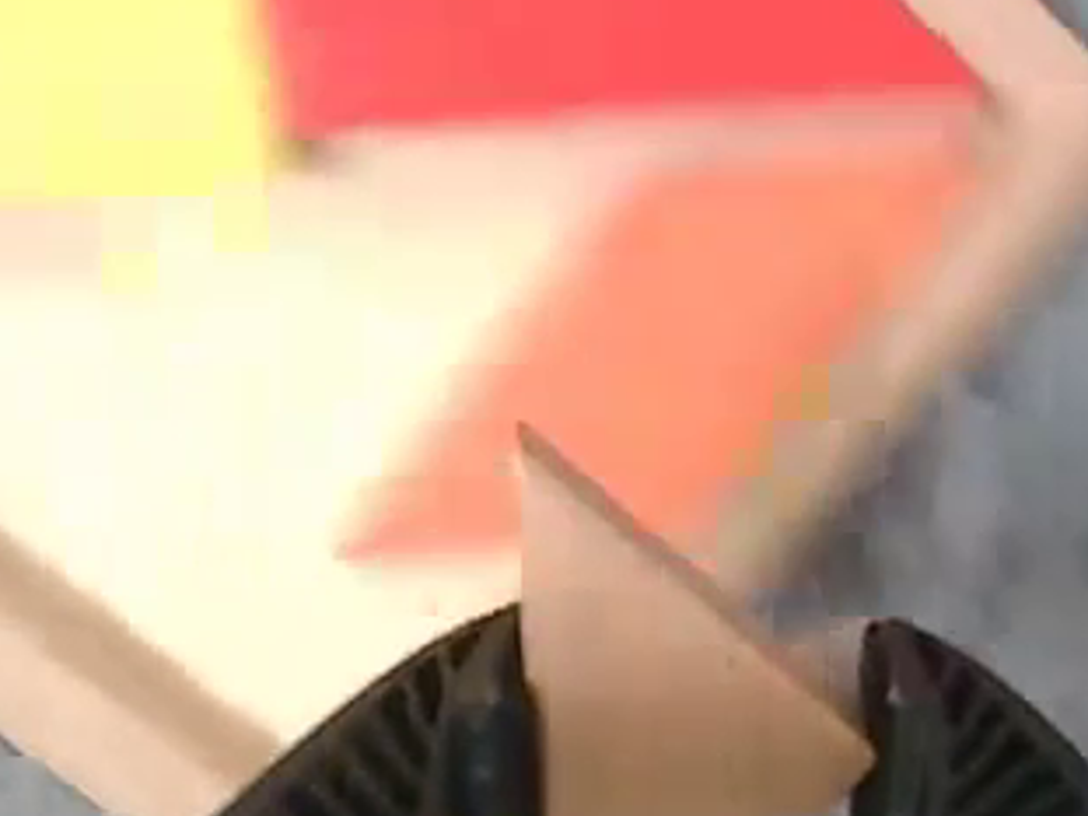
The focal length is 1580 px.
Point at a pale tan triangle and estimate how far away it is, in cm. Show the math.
Pixel: (648, 789)
Edge pixels: (538, 743), (860, 725)
Apparent size = √((860 − 538)² + (743 − 725)²) = 323 px
Actual size ≈ 2.5 cm
Depth = focal length × actual size / apparent size = 1580 × 2.5 / 323 = 12.2 cm
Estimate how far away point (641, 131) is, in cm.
15.6
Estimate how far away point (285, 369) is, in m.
0.161
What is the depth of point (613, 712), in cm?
12.0
